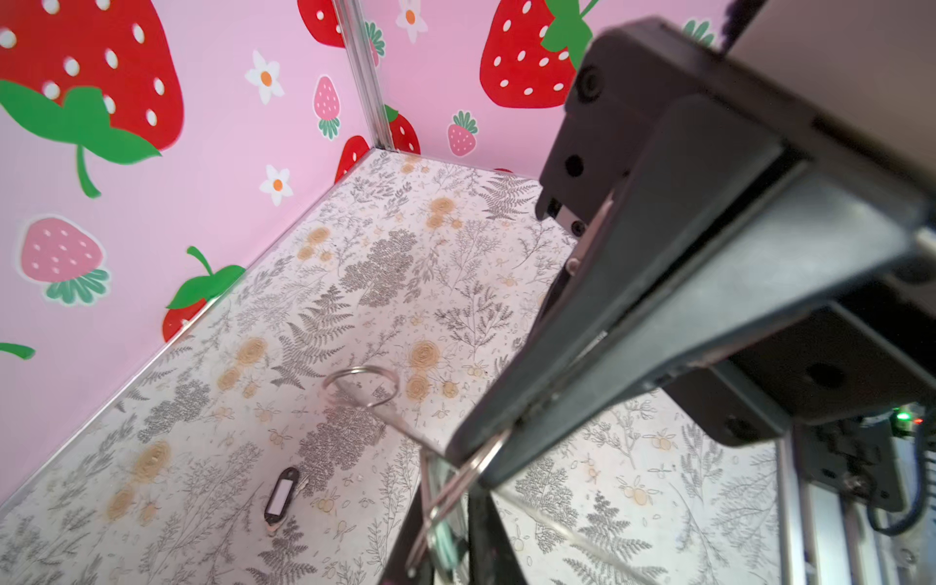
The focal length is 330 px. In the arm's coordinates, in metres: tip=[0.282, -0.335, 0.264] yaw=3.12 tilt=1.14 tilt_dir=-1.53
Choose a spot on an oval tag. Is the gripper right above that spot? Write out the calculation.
Oval tag: pixel (281, 498)
Going straight down, the gripper lands at: (487, 557)
Offset right in the picture ~ -0.205 m
Offset up in the picture ~ 0.050 m
Picture right, in the arm's axes = (cos(yaw), sin(yaw)) = (cos(3.12), sin(3.12)) = (-1.000, 0.022)
Picture up, in the arm's axes = (-sin(yaw), cos(yaw)) = (-0.022, -1.000)
Move = offset right * picture right + offset up * picture up = -0.205 * (-1.000, 0.022) + 0.050 * (-0.022, -1.000) = (0.204, -0.055) m
New position = tip + move = (0.282, -0.335) + (0.204, -0.055) = (0.486, -0.390) m
Distance to move = sqrt(0.204**2 + (-0.055)**2) = 0.211 m
Lined up (within 0.02 m)? 0.211 >= 0.02, so no
